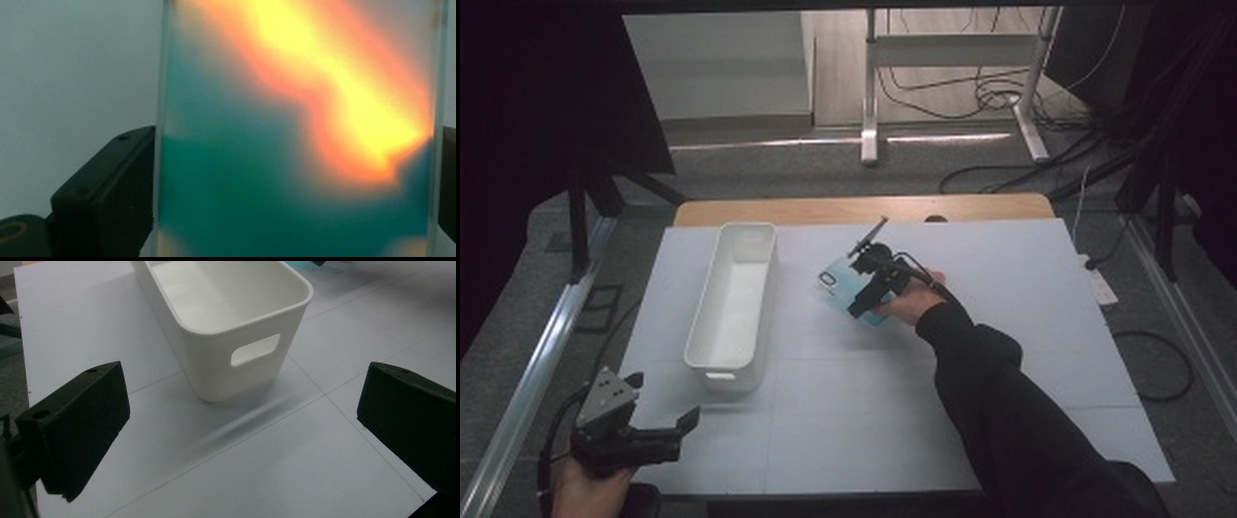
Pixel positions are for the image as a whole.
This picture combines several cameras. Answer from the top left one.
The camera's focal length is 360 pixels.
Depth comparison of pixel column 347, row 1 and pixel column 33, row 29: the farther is pixel column 33, row 29.
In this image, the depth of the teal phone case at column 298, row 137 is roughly 79 millimeters.
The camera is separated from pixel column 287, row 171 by 79 millimeters.
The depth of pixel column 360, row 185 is 78 millimeters.
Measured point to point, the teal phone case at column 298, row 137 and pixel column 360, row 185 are 18 millimeters apart.
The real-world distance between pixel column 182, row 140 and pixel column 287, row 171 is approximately 25 millimeters.
